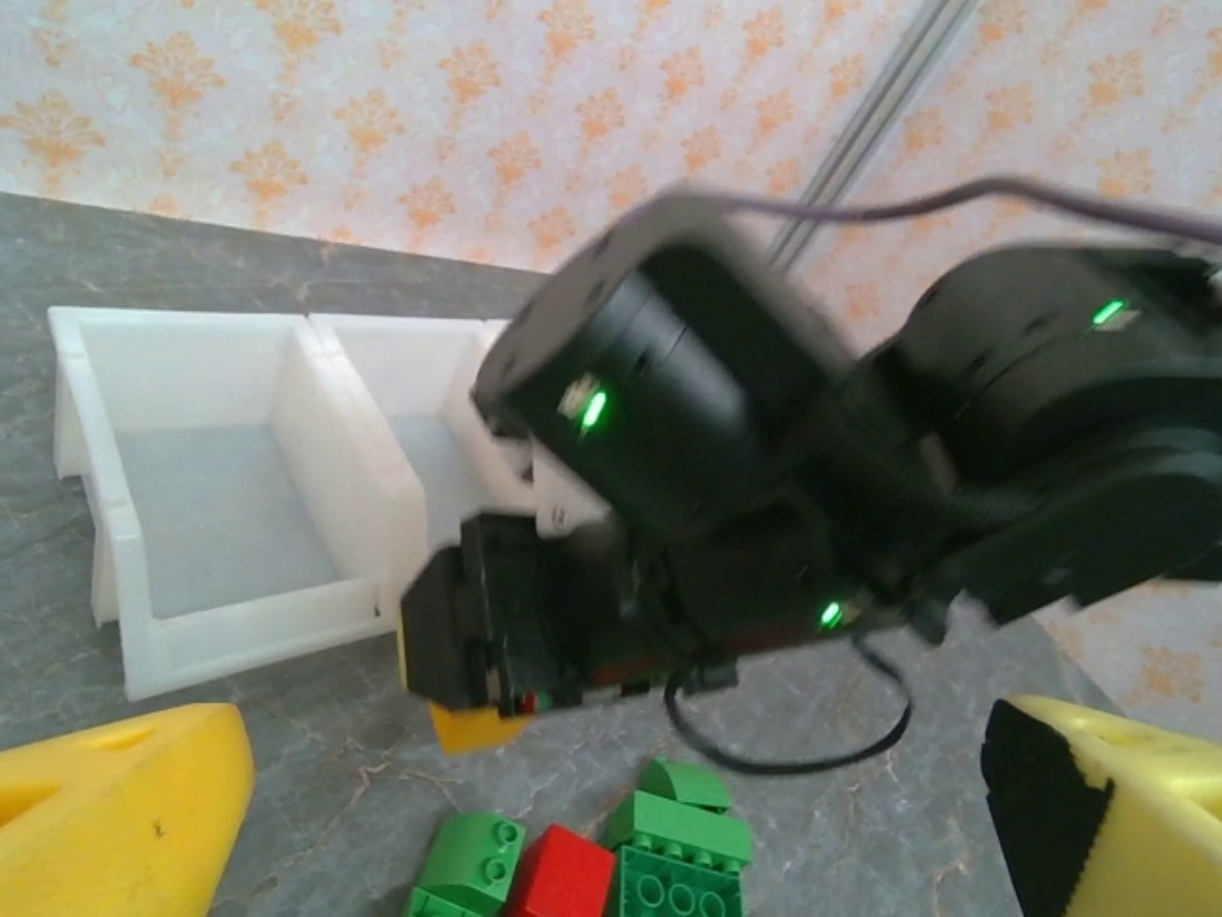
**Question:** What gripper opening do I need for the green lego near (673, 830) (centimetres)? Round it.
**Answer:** 2

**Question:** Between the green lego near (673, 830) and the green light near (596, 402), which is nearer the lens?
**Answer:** green light

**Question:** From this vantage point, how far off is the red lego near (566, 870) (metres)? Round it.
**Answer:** 0.31

